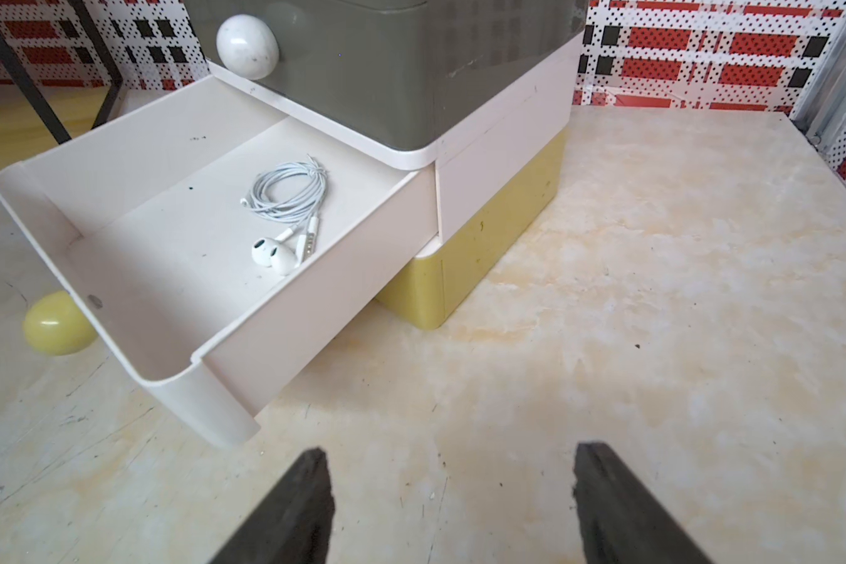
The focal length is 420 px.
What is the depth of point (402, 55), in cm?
18.2
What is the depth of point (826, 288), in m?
0.337
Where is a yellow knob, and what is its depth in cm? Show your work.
Location: (59, 330)
Edge pixels: (36, 302), (73, 352)
Size in the image = √((73 − 36)² + (352 − 302)²) = 62 px
True size ≈ 2.8 cm
Distance from the camera = focal length × true size ÷ size in the image = 420 × 2.8 ÷ 62 = 19.0 cm
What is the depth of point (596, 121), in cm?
52.8
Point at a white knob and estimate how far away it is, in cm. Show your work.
Location: (247, 46)
Edge pixels: (220, 57), (274, 36)
Size in the image = √((274 − 220)² + (57 − 36)²) = 58 px
True size ≈ 2.9 cm
Distance from the camera = focal length × true size ÷ size in the image = 420 × 2.9 ÷ 58 = 21.0 cm
